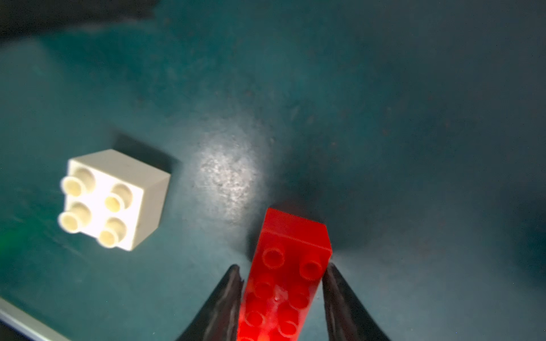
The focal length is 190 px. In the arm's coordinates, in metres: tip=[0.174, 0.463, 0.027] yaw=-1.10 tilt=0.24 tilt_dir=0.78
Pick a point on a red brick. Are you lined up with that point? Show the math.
Red brick: at (292, 235)
Spot straight below the gripper: (277, 276)
Error right in the image: about 0.007 m
Error up in the image: about 0.027 m
Image right, in the arm's axes = (cos(yaw), sin(yaw)) = (cos(-1.10), sin(-1.10)) = (0.454, -0.891)
Image up, in the arm's axes = (-sin(yaw), cos(yaw)) = (0.891, 0.454)
Move = error right * image right + error up * image up = 0.007 * (0.454, -0.891) + 0.027 * (0.891, 0.454) = (0.027, 0.006) m
Target = tip + move = (0.174, 0.463) + (0.027, 0.006) = (0.201, 0.469) m
Length of the move = sqrt(0.027^2 + 0.006^2) = 0.028 m
Lined up (within 0.02 m)? 0.028 >= 0.02, so no
